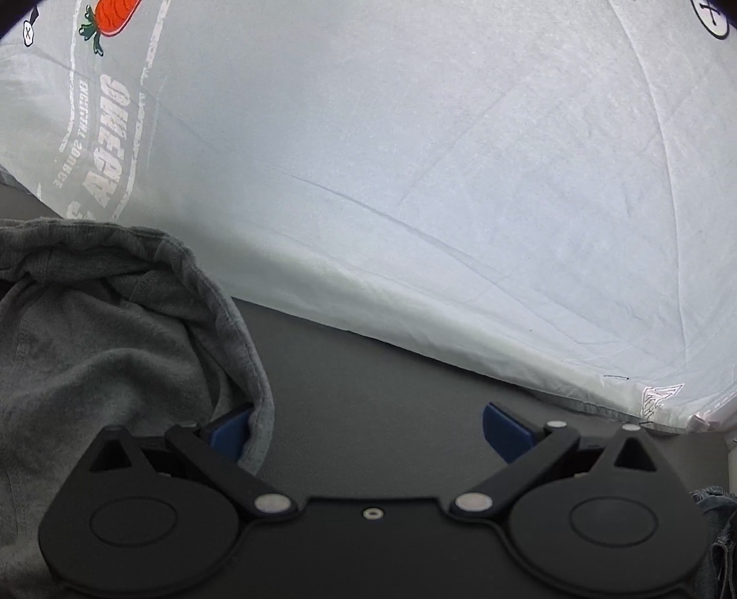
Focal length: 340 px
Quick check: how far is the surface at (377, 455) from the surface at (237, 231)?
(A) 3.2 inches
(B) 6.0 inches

B

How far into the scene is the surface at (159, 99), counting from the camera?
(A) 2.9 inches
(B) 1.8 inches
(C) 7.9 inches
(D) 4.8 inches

D

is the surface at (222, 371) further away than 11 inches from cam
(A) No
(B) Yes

A

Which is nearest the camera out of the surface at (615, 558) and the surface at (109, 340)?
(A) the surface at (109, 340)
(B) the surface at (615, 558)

B

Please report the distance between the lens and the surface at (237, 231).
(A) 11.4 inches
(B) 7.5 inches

B

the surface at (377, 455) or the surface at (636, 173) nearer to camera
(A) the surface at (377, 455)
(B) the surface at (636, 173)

B

